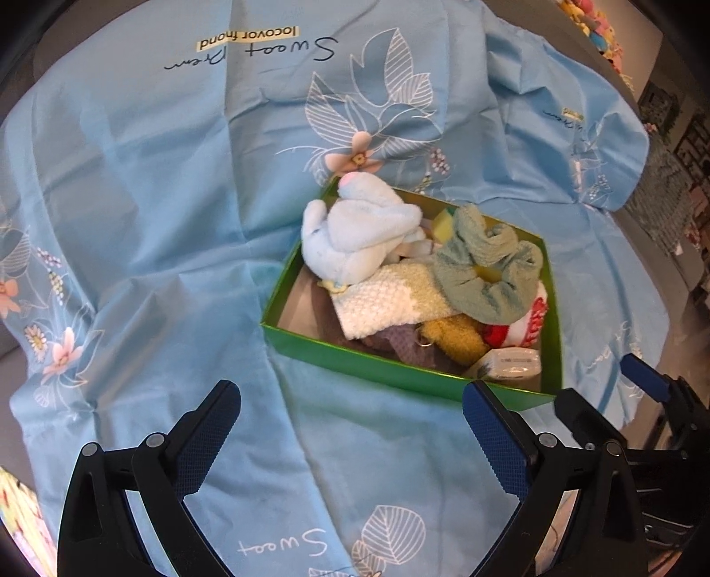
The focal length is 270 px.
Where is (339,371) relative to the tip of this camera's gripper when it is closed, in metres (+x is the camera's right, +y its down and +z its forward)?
(-0.011, 0.028, 0.117)

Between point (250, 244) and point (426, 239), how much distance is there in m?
0.205

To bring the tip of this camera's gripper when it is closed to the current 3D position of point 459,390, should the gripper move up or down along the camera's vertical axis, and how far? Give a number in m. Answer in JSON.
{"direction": "down", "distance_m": 0.039}

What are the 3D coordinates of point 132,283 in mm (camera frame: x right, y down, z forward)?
(-293, -26, 279)

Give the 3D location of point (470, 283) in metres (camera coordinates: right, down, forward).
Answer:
(0.093, -0.015, 0.201)

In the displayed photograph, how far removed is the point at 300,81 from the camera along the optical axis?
19.7cm

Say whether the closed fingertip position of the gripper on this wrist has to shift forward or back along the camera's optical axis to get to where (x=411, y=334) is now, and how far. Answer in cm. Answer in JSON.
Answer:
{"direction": "forward", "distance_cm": 8.4}

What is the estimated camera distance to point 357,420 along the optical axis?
0.235 m

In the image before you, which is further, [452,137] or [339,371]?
[452,137]

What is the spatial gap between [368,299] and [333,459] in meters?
0.146

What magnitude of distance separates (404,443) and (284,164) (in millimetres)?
299

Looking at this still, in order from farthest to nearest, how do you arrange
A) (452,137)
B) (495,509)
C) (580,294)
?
(580,294)
(452,137)
(495,509)

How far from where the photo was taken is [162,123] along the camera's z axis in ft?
0.568

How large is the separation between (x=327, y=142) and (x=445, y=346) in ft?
0.747

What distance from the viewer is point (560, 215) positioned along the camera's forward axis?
435mm

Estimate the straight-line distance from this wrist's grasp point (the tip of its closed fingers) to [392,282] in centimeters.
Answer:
10.6

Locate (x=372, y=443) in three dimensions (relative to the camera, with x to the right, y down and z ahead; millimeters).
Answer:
(18, 128, 226)

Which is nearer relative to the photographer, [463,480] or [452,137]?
[463,480]

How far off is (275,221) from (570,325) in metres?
0.433

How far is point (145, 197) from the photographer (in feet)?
0.729

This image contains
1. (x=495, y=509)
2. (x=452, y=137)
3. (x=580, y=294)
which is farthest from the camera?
(x=580, y=294)

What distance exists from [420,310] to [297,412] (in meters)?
0.144

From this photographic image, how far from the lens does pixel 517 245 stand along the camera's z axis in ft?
0.640

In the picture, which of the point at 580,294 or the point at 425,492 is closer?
the point at 425,492

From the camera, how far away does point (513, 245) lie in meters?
0.191

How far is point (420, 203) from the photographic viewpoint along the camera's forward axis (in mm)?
293

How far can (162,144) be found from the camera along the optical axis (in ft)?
0.616
